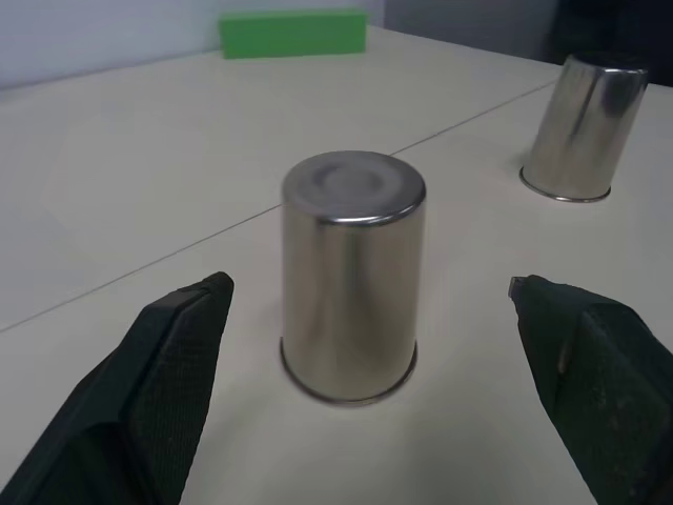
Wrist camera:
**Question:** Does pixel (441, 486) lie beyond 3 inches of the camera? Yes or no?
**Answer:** yes

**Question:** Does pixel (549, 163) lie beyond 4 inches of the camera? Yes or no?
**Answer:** yes

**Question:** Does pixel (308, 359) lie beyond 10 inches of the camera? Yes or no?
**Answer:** no

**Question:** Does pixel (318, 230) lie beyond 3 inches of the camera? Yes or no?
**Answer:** yes

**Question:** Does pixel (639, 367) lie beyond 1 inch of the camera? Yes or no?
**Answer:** yes

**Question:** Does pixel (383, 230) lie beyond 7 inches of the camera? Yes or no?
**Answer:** no

